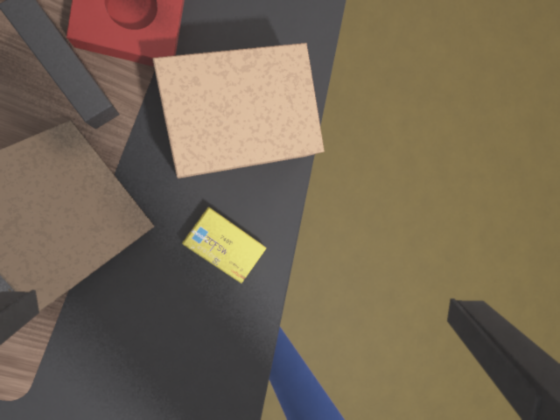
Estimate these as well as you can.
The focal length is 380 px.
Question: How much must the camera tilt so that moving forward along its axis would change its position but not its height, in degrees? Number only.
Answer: 75

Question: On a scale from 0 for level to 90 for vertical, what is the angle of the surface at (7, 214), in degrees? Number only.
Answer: 31

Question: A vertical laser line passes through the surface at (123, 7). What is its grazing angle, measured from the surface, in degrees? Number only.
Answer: 90

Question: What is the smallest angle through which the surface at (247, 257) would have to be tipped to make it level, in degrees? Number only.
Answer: 0

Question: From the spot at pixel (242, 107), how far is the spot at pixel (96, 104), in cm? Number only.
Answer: 8.4

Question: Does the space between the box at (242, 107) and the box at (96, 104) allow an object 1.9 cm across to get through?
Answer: yep

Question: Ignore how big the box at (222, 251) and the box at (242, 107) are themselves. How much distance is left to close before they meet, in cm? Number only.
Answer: 2.3

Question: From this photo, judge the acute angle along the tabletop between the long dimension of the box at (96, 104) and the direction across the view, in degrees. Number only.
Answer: 56

